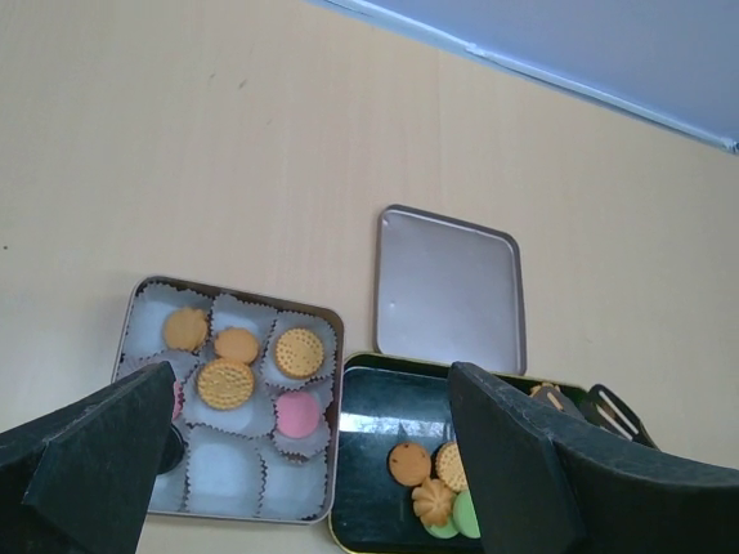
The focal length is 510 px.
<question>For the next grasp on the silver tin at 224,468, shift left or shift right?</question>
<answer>left</answer>
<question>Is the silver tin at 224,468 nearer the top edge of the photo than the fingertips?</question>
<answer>no</answer>
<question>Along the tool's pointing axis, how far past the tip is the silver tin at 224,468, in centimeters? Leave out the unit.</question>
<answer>8.3</answer>
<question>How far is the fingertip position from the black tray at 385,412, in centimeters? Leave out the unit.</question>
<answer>35.3</answer>
